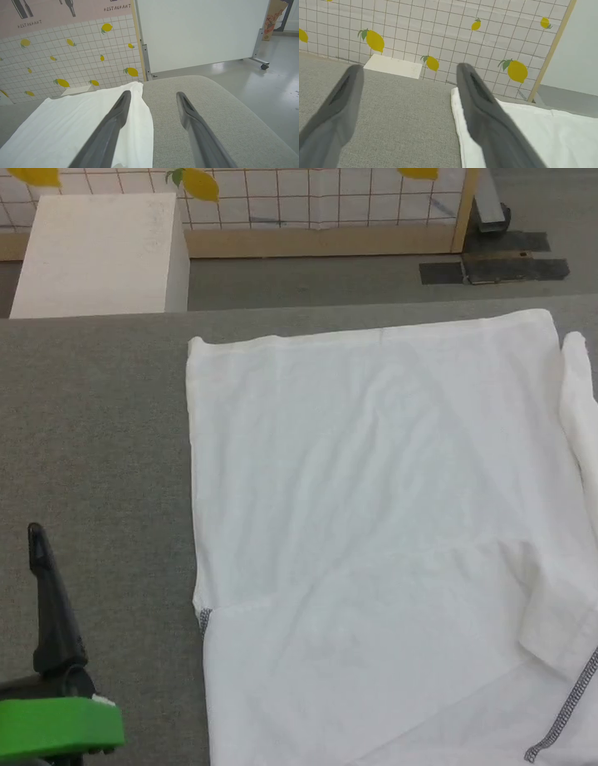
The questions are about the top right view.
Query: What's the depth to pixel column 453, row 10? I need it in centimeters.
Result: Looks like 90.1 cm.
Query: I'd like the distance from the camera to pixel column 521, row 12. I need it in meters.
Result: 0.905 m or so.
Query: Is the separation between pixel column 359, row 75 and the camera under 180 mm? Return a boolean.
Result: True
